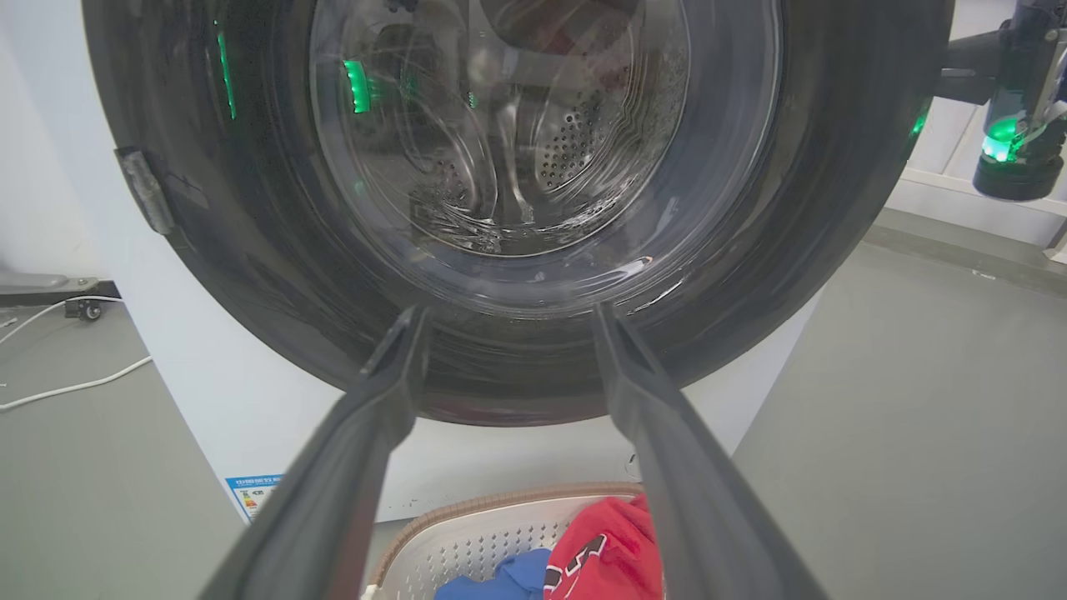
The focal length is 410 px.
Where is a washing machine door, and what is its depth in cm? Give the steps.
Pixel: (834, 209)
Edge pixels: (149, 213), (878, 213)
Apparent size = 878 − 149 = 729 px
Actual size ≈ 48.2 cm
Depth = focal length × actual size / apparent size = 410 × 48.2 / 729 = 27.1 cm
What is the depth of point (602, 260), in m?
0.369
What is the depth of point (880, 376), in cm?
80.8
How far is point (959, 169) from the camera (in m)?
1.305
